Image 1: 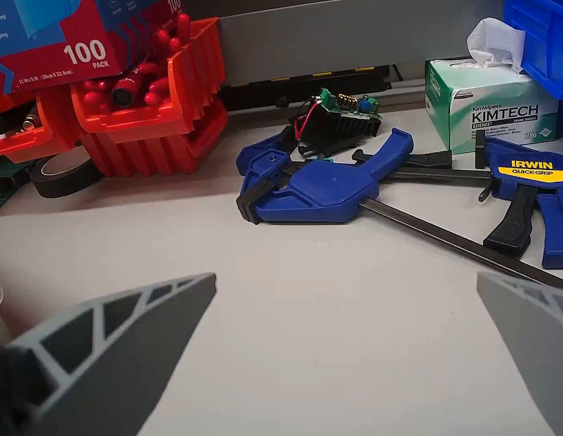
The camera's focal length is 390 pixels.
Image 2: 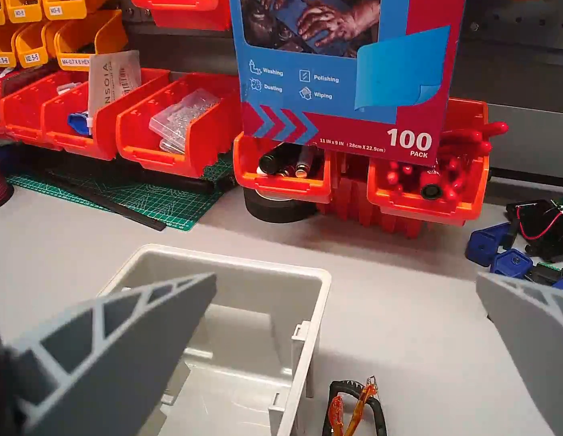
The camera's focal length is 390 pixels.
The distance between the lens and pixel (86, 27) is 58.1 cm.
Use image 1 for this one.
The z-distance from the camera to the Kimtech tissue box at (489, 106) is 35.4 cm.
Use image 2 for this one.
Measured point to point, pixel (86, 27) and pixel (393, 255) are 56.6 cm apart.
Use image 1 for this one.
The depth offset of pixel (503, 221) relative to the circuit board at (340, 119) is -14.8 cm.
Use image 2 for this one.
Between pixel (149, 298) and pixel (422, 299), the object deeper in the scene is pixel (422, 299).
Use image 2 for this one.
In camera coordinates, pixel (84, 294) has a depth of 44.9 cm.
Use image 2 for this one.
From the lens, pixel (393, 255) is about 44.9 cm away.
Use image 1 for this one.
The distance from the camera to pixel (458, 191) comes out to 34.1 cm.
